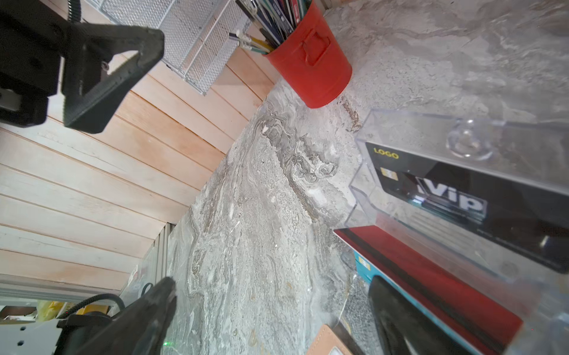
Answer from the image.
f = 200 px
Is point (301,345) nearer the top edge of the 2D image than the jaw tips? no
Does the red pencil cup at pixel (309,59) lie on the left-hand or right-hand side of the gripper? right
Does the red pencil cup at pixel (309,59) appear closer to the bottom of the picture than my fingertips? no
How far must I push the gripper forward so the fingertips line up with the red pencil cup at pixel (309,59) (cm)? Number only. 25.4
